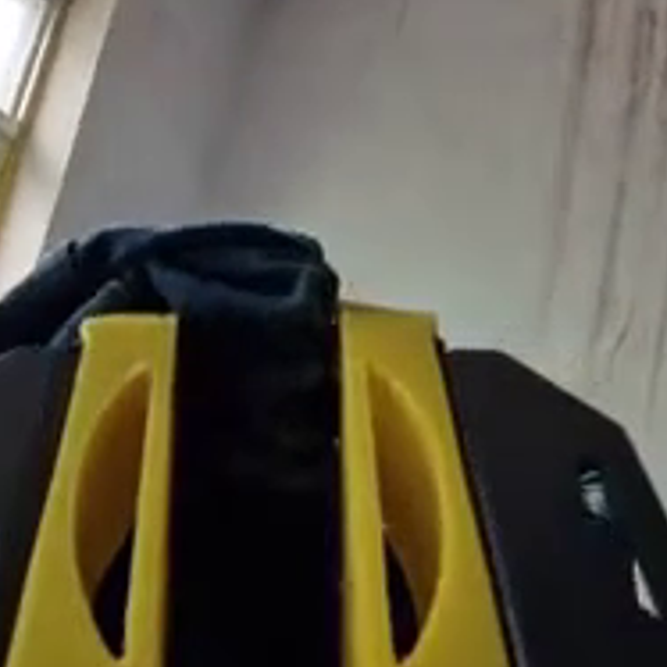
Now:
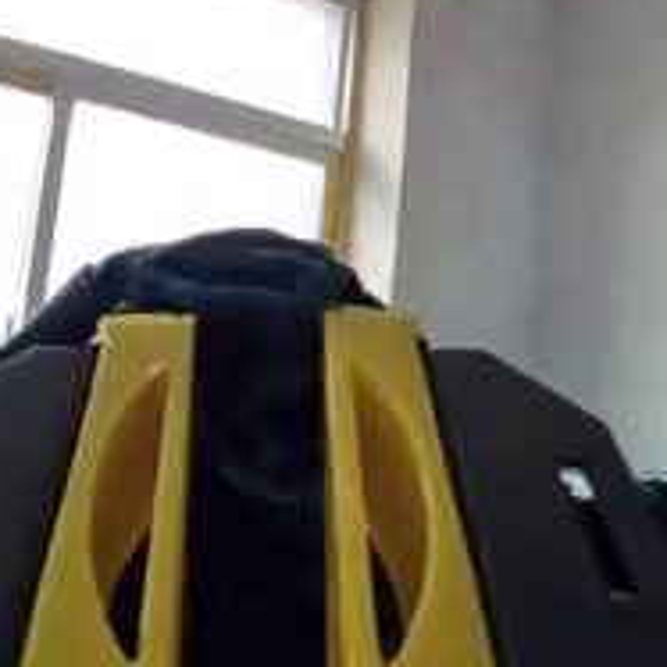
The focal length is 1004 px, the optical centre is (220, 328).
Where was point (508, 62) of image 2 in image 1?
[188, 87]
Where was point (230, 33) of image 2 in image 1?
out of view
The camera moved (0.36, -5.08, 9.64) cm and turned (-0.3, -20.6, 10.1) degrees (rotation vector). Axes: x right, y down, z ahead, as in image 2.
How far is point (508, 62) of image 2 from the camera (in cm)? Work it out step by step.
Match in image 1: (188, 87)
Lens distortion: too large to triangulate
Depth ≈ 307.8 cm
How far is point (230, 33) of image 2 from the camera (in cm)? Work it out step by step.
Match in image 1: out of view, so can't triangulate
Depth ≈ 281.3 cm
